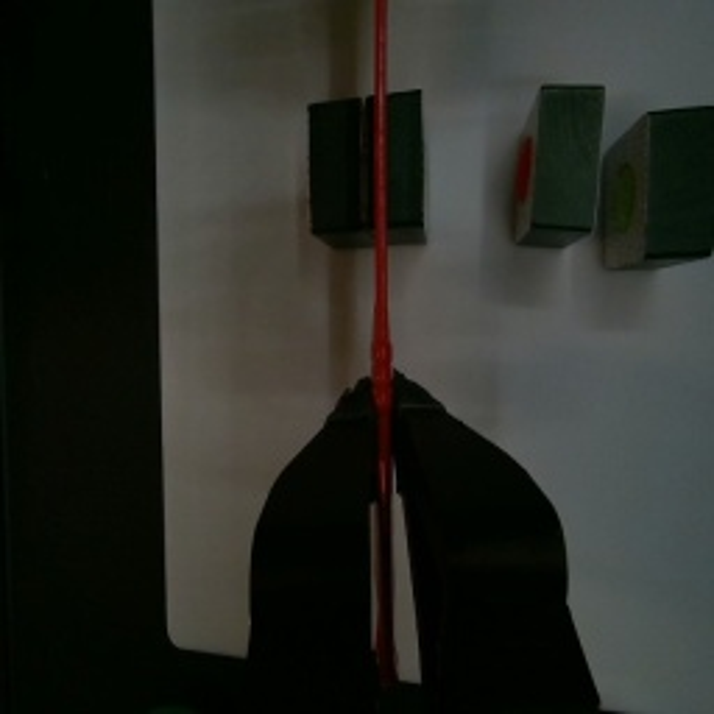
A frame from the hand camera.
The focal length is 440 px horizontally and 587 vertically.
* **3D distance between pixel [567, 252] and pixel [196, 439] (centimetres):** 18.0
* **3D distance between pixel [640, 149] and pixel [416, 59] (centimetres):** 9.3
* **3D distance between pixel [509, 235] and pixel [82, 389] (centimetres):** 21.7
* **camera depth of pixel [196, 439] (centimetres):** 21.4
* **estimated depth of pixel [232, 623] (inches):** 8.5
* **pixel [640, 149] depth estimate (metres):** 0.137
